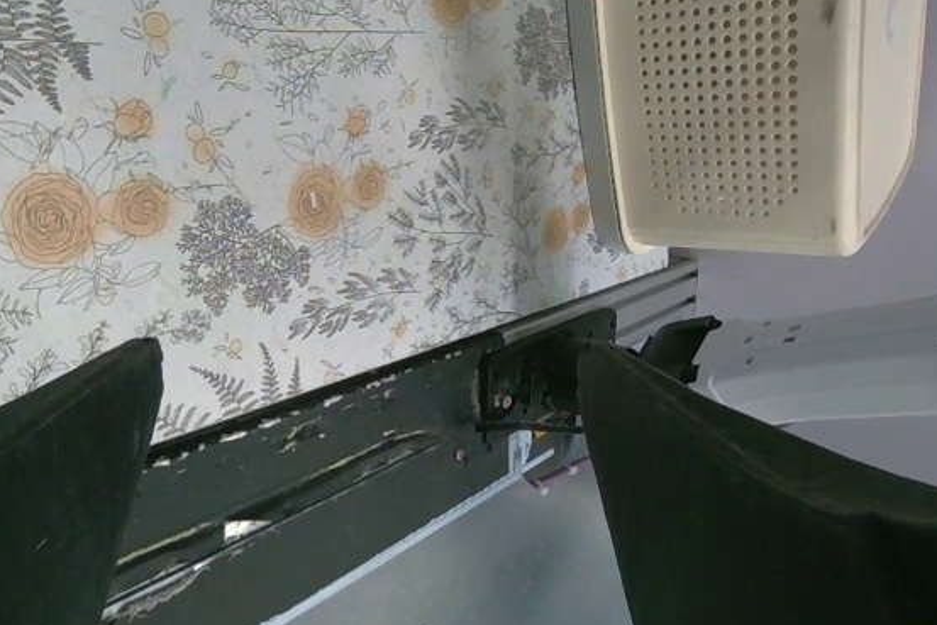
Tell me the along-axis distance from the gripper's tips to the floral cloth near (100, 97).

Still 6.8 inches.

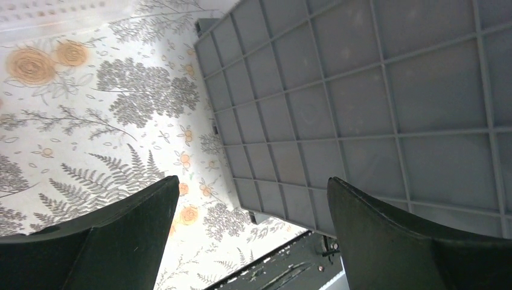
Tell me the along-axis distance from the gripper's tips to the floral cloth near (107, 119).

Still 5.9 inches.

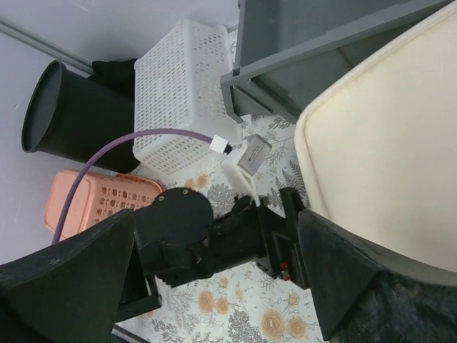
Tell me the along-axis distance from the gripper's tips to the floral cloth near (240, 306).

Still 3.3 inches.

